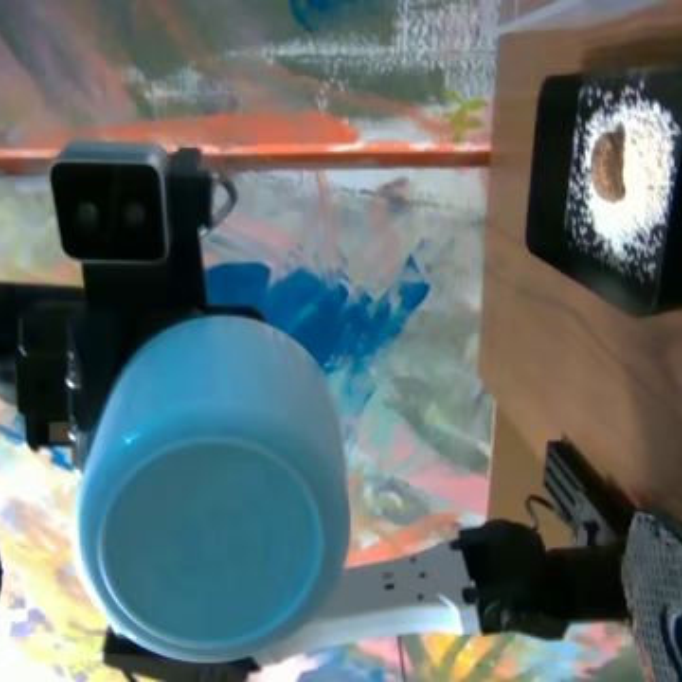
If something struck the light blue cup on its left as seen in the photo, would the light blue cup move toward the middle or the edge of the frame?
The middle.
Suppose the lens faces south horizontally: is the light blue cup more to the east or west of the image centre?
East.
